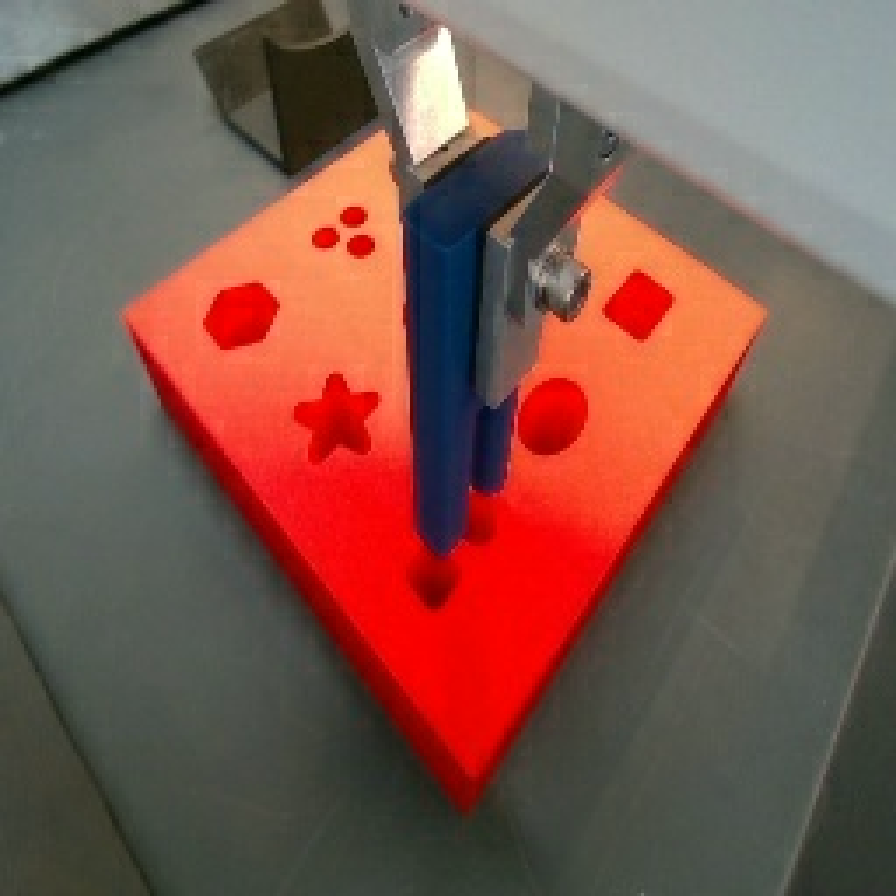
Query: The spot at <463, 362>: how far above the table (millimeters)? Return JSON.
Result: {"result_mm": 139}
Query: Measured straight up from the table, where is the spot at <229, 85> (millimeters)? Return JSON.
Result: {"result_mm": 18}
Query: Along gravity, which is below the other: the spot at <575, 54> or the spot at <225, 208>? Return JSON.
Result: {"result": "spot at <225, 208>"}
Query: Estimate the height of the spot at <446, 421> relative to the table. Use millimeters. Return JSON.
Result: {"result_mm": 125}
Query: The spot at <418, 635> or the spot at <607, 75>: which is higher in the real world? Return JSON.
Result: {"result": "spot at <607, 75>"}
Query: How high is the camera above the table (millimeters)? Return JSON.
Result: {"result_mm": 234}
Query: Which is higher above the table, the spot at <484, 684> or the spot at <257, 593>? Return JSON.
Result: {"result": "spot at <484, 684>"}
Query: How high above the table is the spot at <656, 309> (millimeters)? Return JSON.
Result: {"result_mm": 39}
